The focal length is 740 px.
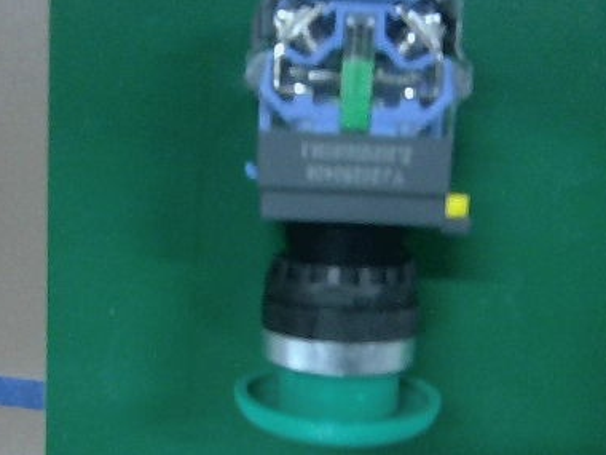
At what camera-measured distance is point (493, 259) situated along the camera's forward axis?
0.504ft

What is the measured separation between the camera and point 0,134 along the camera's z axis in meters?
0.221

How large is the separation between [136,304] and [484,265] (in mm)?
73

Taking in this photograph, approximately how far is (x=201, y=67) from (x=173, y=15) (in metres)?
0.012

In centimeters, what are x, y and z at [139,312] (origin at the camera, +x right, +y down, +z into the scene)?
(-3.5, 1.8, 15.7)

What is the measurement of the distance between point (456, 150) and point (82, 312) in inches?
3.36

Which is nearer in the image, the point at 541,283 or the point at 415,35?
the point at 415,35

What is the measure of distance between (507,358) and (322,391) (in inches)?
1.74

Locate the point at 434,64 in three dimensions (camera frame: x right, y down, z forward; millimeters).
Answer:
(23, -29, 134)

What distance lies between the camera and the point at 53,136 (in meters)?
0.153

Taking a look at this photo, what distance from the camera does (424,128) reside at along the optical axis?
0.441 ft

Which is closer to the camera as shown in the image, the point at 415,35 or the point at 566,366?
the point at 415,35

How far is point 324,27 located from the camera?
0.134 meters

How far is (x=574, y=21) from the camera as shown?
14.7cm

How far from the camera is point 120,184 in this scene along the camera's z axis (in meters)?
0.154

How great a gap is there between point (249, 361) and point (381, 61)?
2.67 inches

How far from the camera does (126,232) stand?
0.509 ft

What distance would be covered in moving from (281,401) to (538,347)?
0.055 m

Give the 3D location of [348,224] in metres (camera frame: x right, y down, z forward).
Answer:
(0.008, -0.001, 0.136)

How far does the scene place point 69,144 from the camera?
6.02 inches

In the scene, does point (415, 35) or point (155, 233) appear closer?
point (415, 35)
